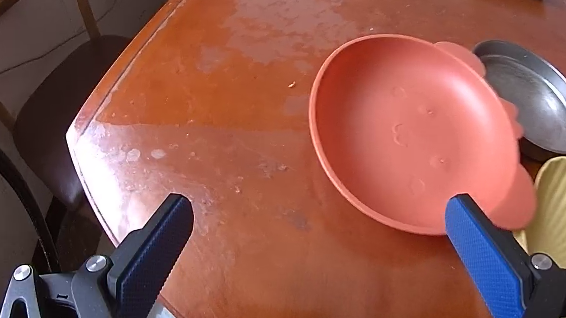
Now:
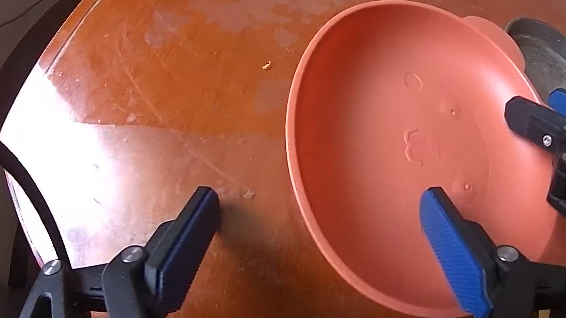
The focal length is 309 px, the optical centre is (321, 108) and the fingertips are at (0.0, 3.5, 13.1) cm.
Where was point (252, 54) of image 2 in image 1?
[280, 78]
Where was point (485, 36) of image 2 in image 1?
[454, 56]
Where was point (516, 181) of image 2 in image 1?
[481, 155]
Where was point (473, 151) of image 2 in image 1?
[447, 137]
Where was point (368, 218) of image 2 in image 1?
[367, 178]
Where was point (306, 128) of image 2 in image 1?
[321, 123]
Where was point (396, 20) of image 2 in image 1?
[383, 49]
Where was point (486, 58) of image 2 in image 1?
[455, 73]
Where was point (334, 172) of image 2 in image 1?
[342, 148]
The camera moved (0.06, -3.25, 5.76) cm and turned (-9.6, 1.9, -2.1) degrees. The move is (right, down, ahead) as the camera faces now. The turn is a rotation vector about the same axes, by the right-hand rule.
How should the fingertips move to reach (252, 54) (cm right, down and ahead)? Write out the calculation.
Same point in image 1: (280, 78)
Lens distortion: small
Corrected for the turn = (280, 78) rotated by (9.6, -1.9, 2.1) degrees = (270, 22)
Disparity in y = 22 - 54 = -32 px
Pixels from centre = 22 - 108 = -86 px
Depth = (focal length * move down - pixels from centre * move ahead) / disparity = (309 * (-3.25) - (-86) * 5.76) / (-32) = (-1004.25 - (-495.36)) / (-32) = -508.89 / (-32) = 15.9 cm
Right of the camera = (x - centre x) * depth / focal length = (252 - 321) * 15.9 / 309 = -3.6 cm
Down from the camera = (y - centre y) * depth / focal length = (54 - 108) * 15.9 / 309 = -2.8 cm
From the fingertips = (right, down, depth) - fingertips = (-3.6, -2.8, 15.9) - (0.0, 3.5, 13.1) = (-3.6, -6.3, 2.8) cm
Between the fingers? no
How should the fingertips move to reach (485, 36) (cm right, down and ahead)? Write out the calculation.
Same point in image 1: (454, 56)
Lens distortion: too large to triangulate
Estimated depth ≈ 15.7 cm
Right of the camera ≈ 9.5 cm
Down from the camera ≈ -4.2 cm
From the fingertips = (right, down, depth) - fingertips = (9.5, -4.2, 15.7) - (0.0, 3.5, 13.1) = (9.5, -7.7, 2.6) cm
Between the fingers? no
